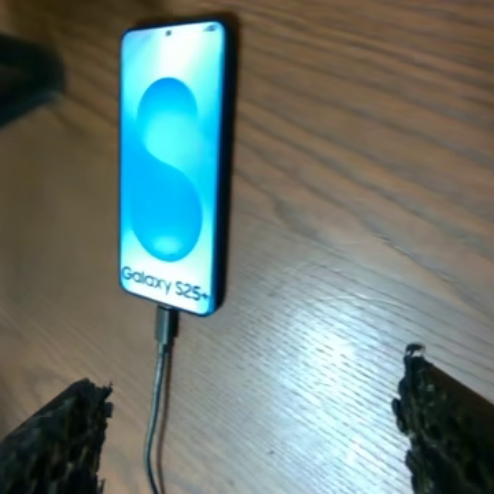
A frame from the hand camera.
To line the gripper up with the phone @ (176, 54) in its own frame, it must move 65 millimetres up.
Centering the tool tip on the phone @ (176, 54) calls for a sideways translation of 32 millimetres to the left.
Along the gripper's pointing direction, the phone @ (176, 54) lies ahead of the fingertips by 183 millimetres.
